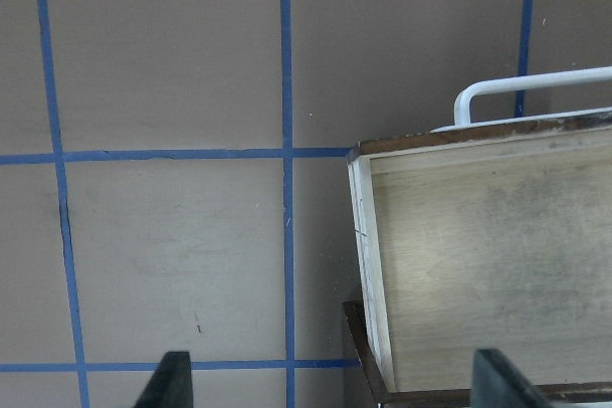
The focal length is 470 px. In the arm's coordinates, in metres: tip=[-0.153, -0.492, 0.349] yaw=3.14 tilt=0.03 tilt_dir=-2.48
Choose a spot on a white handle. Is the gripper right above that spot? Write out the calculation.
White handle: pixel (513, 85)
Spot straight below the gripper: (308, 215)
Error right in the image: about 0.149 m
Error up in the image: about 0.112 m
Image right, in the arm's axes = (cos(yaw), sin(yaw)) = (cos(3.14), sin(3.14)) = (-1.000, 0.002)
Image up, in the arm's axes = (-sin(yaw), cos(yaw)) = (-0.002, -1.000)
Move = error right * image right + error up * image up = 0.149 * (-1.000, 0.002) + 0.112 * (-0.002, -1.000) = (-0.149, -0.112) m
Target = tip + move = (-0.153, -0.492) + (-0.149, -0.112) = (-0.302, -0.604) m
Length of the move = sqrt((-0.149)^2 + (-0.112)^2) = 0.186 m
Lined up (within 0.02 m)? 0.186 >= 0.02, so no
